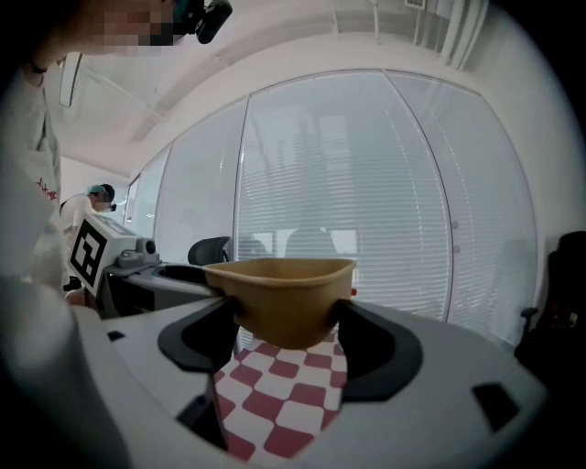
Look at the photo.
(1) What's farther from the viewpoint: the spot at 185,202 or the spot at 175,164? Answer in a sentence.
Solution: As for the spot at 185,202 and the spot at 175,164, the farther away is the spot at 175,164.
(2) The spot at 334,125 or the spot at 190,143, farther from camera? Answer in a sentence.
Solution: Between the spot at 334,125 and the spot at 190,143, the greater distance from the camera belongs to the spot at 190,143.
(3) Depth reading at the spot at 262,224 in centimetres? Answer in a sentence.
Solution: The spot at 262,224 lies at roughly 69.1 centimetres from the camera.
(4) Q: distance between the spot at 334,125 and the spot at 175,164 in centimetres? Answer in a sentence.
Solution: The direct distance between the spot at 334,125 and the spot at 175,164 works out to 143.4 centimetres.
